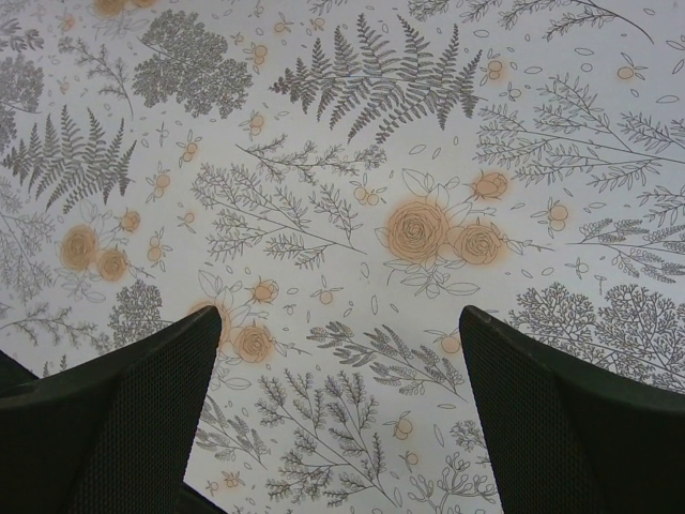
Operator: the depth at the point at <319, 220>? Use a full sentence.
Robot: The camera is separated from the point at <319, 220> by 12.0 in.
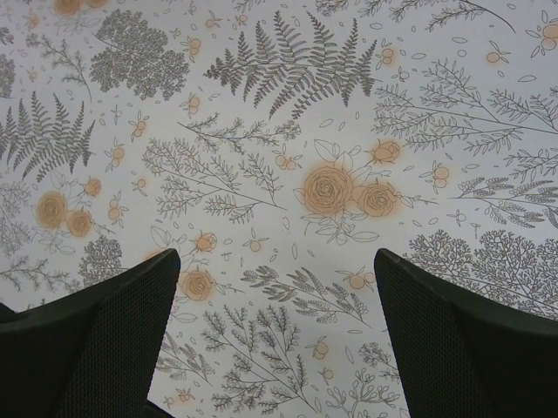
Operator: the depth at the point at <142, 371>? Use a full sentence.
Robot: The camera is separated from the point at <142, 371> by 4.3 in.
